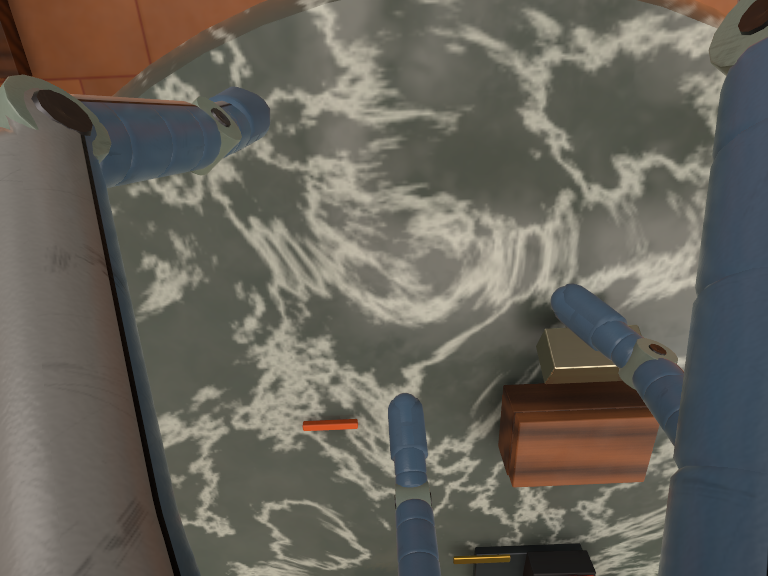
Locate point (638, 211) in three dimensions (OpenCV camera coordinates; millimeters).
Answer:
(264, -79, 506)

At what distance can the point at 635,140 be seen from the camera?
18.65 inches

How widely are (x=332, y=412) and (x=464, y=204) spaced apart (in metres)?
0.308

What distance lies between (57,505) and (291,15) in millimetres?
462

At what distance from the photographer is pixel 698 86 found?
0.453m

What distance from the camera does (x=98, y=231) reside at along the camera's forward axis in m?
0.057

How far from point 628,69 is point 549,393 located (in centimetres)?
34.9

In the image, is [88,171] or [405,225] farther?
[405,225]

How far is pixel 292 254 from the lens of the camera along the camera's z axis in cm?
52.1

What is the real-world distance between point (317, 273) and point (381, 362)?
137 mm

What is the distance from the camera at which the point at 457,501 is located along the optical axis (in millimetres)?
694

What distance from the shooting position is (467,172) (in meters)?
0.485

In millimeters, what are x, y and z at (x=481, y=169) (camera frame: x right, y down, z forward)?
(97, -118, 484)

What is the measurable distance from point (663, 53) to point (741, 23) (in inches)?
18.50

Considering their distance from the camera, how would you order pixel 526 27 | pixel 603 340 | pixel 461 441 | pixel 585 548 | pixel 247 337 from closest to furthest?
pixel 603 340, pixel 526 27, pixel 247 337, pixel 461 441, pixel 585 548

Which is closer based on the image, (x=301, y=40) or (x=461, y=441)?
(x=301, y=40)

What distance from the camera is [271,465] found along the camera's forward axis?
25.87 inches

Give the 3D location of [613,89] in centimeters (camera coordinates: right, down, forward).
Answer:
(21.3, -18.4, 45.3)

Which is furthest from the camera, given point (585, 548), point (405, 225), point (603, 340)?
point (585, 548)

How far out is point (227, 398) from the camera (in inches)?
23.84

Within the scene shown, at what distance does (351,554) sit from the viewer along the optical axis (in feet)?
2.434

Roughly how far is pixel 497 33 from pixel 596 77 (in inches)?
3.99

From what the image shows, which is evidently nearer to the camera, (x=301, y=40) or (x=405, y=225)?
(x=301, y=40)
